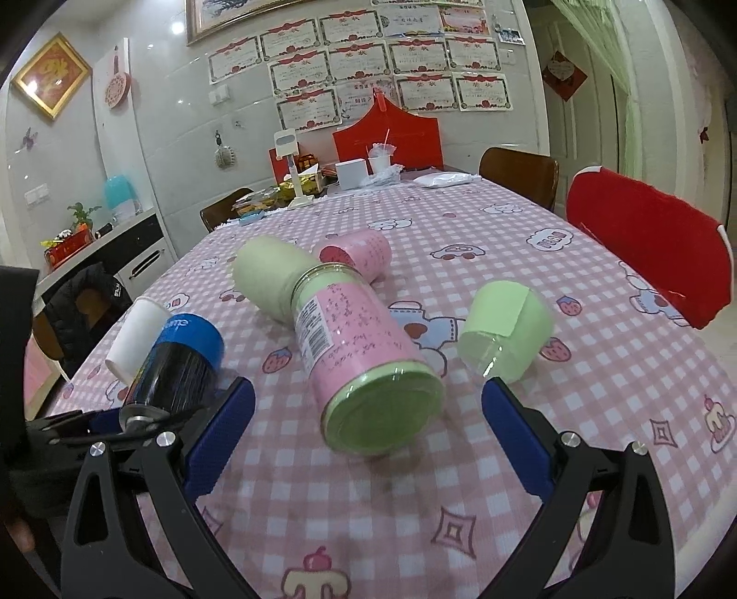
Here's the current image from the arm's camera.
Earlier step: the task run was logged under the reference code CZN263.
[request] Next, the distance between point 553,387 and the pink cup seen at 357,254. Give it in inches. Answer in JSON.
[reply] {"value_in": 8.4}
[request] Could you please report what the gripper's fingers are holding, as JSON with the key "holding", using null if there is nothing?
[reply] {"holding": null}
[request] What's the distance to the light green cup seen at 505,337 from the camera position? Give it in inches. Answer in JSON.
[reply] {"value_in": 5.7}
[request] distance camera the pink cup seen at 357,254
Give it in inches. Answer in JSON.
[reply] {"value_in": 11.2}
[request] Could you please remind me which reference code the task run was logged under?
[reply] CZN263
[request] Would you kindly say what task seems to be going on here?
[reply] The gripper seems to be getting ready to pick up or move one of the containers on the table.
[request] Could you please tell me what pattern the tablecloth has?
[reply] Checks with cartoon pictures
